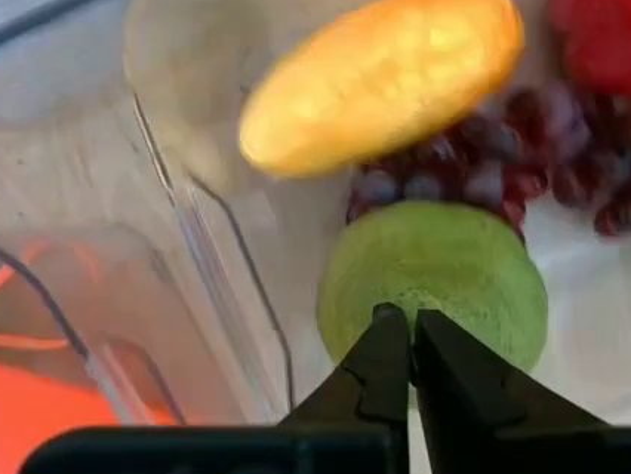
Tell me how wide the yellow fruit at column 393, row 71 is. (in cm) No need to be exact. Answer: Best guess: 5 centimeters.
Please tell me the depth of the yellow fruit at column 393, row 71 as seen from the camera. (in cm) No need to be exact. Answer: About 15 centimeters.
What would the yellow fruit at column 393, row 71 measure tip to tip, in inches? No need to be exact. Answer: About 4 inches.
